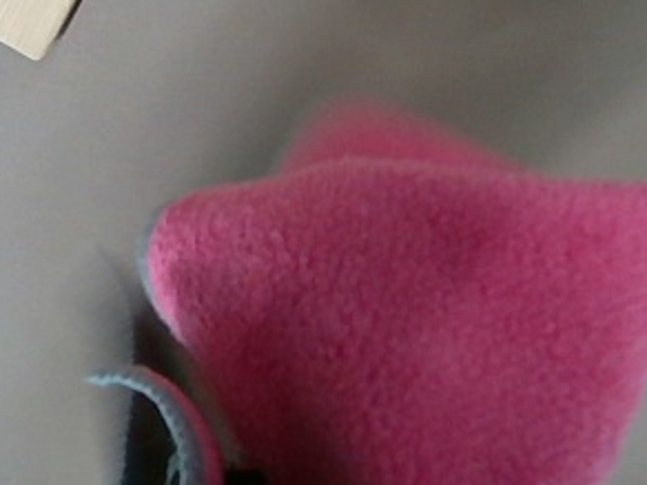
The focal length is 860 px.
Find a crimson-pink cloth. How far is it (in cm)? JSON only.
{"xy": [422, 322], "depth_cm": 16.0}
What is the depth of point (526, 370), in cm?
15.3
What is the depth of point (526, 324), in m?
0.157
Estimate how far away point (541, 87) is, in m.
0.399
